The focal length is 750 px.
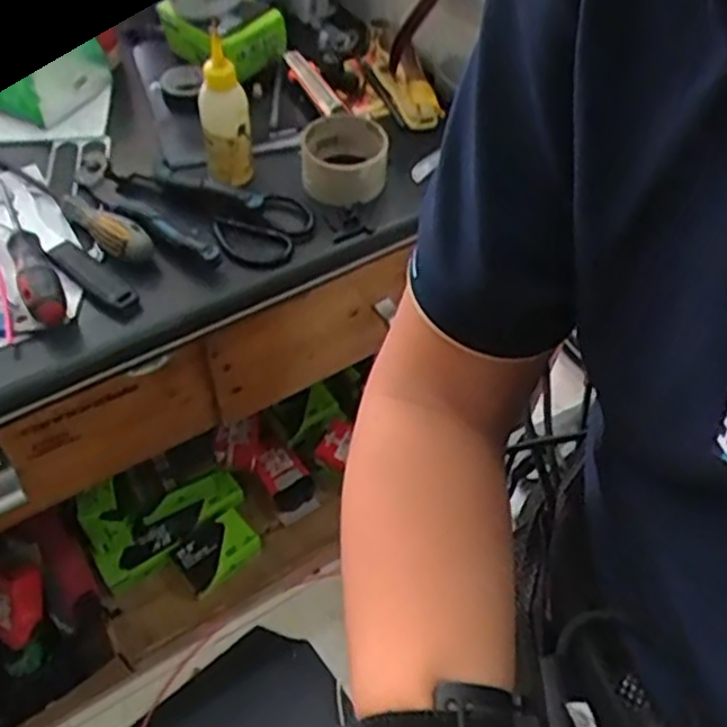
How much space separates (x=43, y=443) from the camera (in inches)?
26.63

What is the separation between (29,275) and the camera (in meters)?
0.586

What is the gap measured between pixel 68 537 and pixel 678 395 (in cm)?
106.6

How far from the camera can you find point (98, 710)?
122.5 centimetres

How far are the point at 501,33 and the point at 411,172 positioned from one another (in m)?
0.490

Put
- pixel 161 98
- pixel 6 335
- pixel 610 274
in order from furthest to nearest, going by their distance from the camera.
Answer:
pixel 161 98, pixel 6 335, pixel 610 274

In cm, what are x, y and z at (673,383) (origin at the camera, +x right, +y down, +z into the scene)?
(10.9, 0.7, 26.6)

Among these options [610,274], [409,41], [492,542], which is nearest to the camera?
[610,274]

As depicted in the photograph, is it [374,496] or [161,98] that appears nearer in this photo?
[374,496]

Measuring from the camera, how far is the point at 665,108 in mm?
235

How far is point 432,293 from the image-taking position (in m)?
0.335

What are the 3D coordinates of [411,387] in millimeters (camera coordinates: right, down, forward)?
(23, 11, 355)

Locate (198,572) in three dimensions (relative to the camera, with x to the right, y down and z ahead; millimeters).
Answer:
(-268, 339, 1226)

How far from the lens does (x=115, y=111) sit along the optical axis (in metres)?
0.870

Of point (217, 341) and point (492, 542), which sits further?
point (217, 341)

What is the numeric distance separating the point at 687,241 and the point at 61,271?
1.687 ft

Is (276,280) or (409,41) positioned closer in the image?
(276,280)

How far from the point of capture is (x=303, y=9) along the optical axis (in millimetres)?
942

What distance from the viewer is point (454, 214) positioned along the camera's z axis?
0.319m

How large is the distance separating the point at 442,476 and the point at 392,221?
43.0 centimetres

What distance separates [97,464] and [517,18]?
2.018ft

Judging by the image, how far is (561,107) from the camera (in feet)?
0.868

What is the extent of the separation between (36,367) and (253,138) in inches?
12.14
